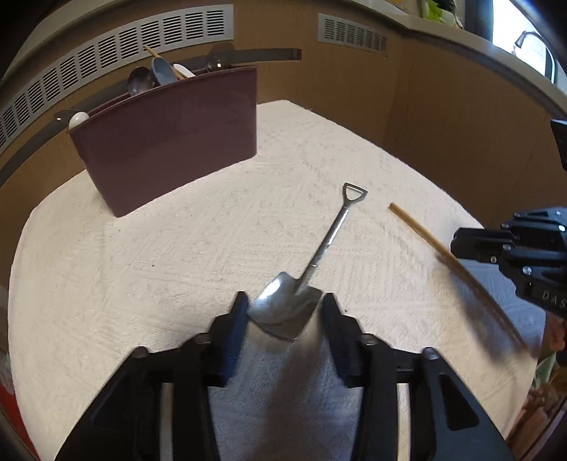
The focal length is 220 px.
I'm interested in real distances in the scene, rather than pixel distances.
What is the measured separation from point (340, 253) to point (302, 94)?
0.439 meters

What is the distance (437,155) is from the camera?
1.835 feet

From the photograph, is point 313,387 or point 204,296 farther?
point 204,296

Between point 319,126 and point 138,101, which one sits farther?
point 319,126

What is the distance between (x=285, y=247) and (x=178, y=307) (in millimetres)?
83

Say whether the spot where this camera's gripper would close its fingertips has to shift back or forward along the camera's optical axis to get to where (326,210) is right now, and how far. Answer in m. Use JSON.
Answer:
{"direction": "forward", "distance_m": 0.049}

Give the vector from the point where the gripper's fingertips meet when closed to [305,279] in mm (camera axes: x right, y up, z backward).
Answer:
(14, 10, -8)

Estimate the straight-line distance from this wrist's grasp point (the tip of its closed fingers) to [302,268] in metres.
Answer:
0.024

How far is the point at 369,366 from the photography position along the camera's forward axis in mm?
64

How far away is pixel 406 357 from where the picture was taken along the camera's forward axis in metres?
0.067

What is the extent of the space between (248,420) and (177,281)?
3.90 inches

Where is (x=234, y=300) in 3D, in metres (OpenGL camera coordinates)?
(-0.026, -0.031, -0.108)

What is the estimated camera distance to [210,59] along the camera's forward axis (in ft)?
0.579

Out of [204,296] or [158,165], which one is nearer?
[204,296]

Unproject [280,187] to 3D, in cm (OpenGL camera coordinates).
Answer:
(-0.4, 4.9, -19.9)

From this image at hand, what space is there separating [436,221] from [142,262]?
0.863ft

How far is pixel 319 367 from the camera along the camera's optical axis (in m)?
0.102

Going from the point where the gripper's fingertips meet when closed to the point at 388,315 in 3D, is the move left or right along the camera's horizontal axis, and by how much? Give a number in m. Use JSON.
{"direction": "right", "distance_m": 0.066}

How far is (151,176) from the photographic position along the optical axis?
171mm

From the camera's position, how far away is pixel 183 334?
111mm

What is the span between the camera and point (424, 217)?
17.9cm

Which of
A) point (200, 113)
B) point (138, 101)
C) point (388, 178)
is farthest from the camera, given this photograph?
point (388, 178)

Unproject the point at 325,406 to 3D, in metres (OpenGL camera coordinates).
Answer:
(0.022, -0.087, -0.088)

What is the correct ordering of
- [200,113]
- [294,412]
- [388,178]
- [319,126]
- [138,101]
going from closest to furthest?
[294,412]
[138,101]
[200,113]
[388,178]
[319,126]

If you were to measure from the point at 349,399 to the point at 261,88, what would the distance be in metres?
0.486

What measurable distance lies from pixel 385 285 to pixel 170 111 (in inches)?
8.47

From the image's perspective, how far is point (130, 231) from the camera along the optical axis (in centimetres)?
16.1
